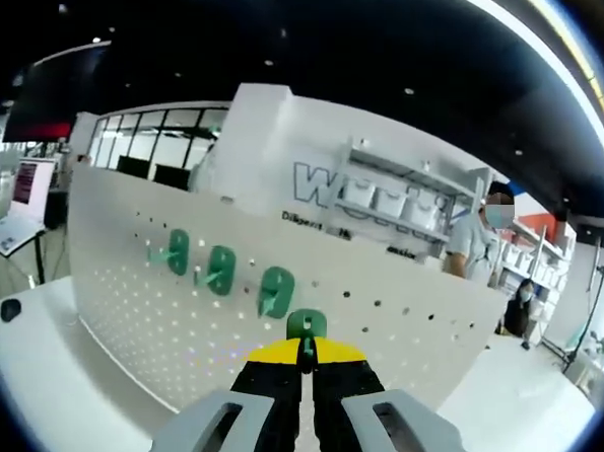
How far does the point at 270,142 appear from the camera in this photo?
252.3 centimetres

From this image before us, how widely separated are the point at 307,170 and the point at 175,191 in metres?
2.569

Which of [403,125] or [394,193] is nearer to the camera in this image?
[394,193]

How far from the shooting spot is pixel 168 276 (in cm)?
18.7

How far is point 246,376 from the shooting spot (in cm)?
6.2

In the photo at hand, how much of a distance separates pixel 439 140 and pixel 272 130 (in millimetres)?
2187

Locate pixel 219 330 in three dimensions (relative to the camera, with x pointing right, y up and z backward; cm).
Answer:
(-8.0, -10.0, -17.9)

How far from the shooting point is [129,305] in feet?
0.683

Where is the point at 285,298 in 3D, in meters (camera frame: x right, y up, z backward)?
(-0.013, -0.058, -0.165)

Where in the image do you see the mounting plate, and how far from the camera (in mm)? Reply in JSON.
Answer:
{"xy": [374, 311], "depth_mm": 153}

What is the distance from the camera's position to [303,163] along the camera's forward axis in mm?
2657

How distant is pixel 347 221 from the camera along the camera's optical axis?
2609mm

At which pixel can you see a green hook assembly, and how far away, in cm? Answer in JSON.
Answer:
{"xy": [306, 323], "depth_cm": 12.3}

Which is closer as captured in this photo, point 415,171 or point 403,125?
point 415,171

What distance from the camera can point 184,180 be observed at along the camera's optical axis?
3.053m

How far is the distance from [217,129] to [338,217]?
259.6cm

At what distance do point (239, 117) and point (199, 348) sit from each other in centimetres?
290.8

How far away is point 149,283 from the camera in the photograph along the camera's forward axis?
19.4cm

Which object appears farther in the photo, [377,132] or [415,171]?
[377,132]
